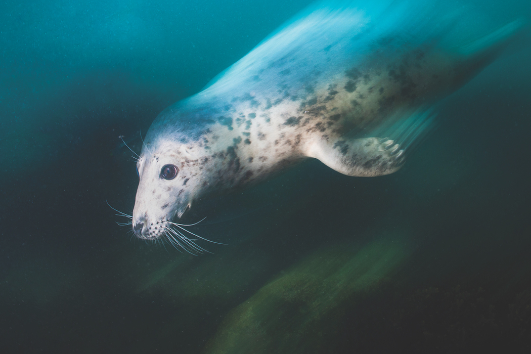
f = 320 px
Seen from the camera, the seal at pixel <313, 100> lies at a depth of 94.5 cm.
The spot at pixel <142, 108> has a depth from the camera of 93.9 cm.
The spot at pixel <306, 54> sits 97.7 cm from the camera.
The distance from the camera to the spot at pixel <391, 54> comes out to 96.7 cm.
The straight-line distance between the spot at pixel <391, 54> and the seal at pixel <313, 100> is 28.2 cm.
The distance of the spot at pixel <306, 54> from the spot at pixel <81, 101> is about 69.3 cm.
